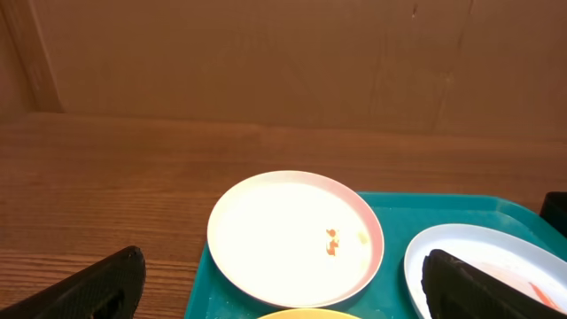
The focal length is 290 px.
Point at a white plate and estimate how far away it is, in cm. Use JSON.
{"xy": [278, 213], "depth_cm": 35.1}
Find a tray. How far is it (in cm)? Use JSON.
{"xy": [408, 213], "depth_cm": 38.3}
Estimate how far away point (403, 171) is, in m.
0.478
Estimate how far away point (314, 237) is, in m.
0.324
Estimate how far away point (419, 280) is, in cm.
28.1
